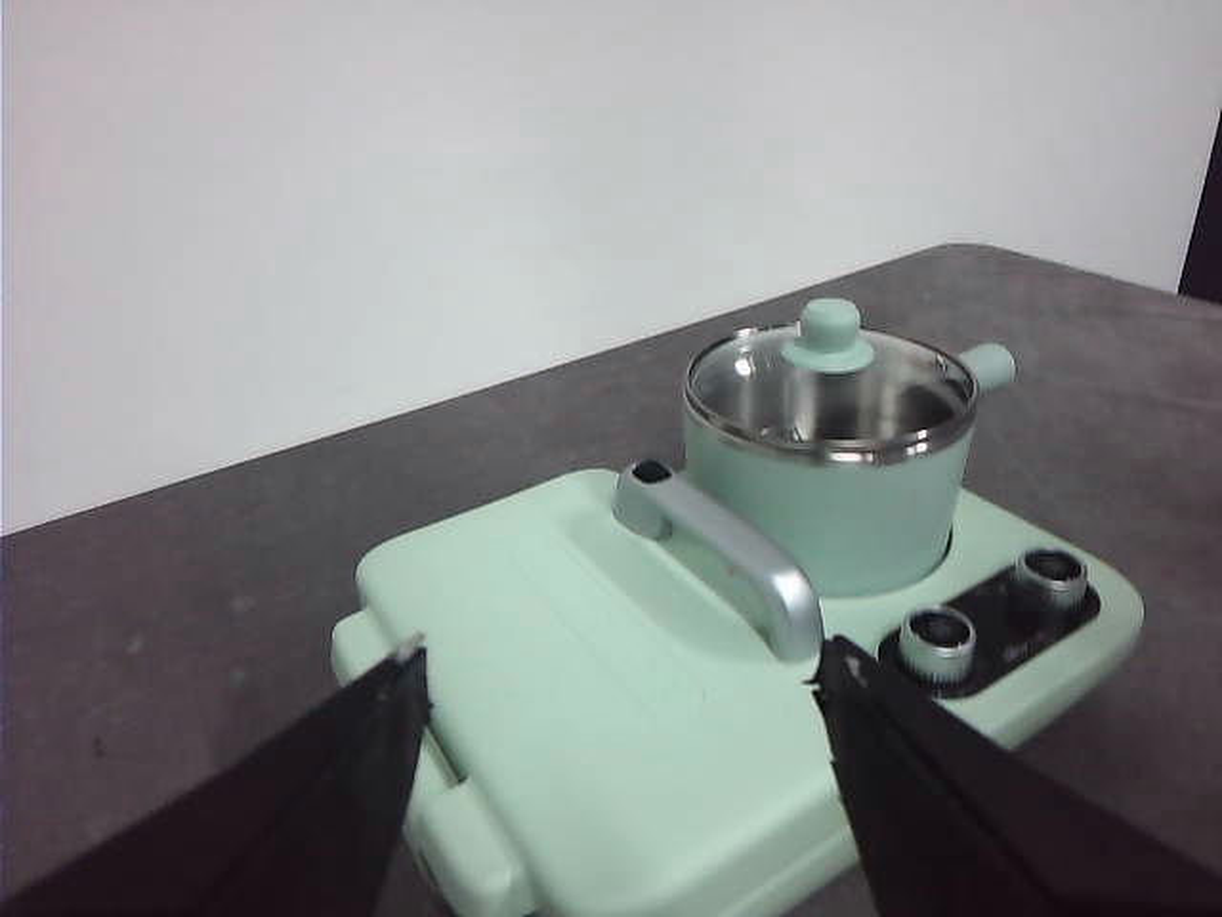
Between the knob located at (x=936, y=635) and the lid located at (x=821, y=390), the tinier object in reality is the knob.
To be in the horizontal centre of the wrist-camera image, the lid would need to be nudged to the left.
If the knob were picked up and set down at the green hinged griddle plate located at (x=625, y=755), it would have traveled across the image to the left.
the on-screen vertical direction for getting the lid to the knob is down
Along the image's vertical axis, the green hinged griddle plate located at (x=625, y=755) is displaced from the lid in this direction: down.
